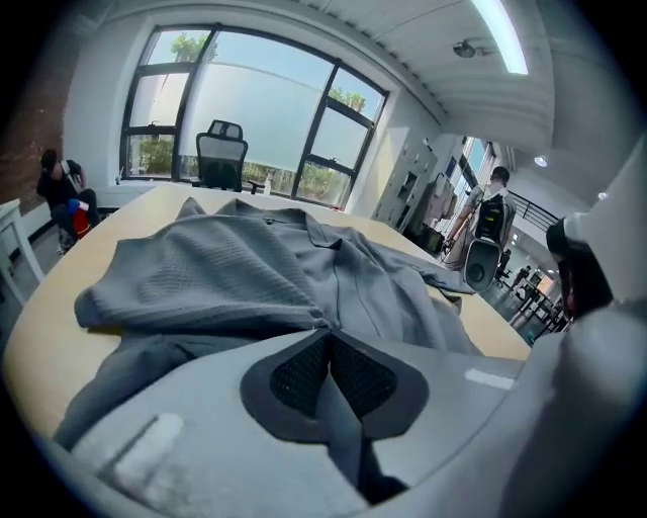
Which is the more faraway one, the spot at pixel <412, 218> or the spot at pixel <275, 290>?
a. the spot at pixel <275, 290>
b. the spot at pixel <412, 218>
b

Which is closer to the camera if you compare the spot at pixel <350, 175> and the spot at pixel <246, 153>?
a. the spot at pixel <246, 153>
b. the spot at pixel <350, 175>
a

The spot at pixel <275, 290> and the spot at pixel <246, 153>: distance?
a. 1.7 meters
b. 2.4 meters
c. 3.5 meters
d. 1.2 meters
a

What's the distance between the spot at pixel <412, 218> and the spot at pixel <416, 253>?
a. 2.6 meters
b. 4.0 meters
a

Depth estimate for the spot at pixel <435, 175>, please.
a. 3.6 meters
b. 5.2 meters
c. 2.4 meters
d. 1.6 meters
c

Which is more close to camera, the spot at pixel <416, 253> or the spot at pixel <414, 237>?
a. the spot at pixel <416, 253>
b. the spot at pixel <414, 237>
a

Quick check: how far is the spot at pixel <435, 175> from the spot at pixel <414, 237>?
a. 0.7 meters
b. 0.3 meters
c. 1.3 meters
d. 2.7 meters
c

